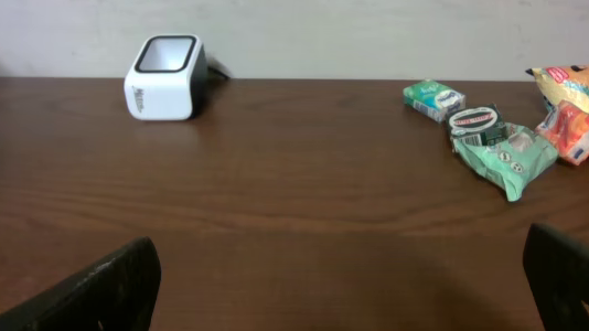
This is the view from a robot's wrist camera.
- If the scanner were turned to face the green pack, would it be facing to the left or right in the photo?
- Right
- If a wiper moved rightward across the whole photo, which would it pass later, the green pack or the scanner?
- The green pack
